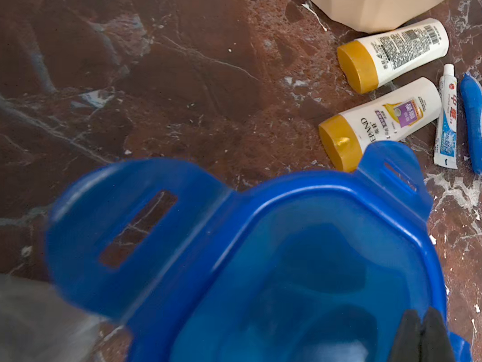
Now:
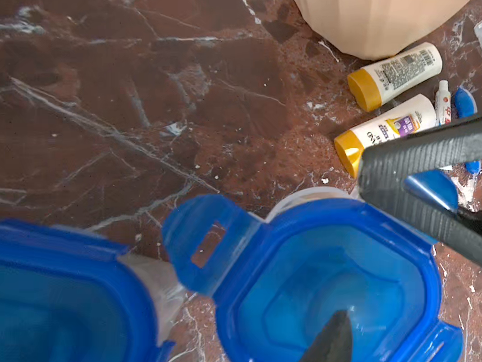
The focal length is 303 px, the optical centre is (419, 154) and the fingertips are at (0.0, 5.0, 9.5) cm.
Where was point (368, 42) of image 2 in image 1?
[365, 10]
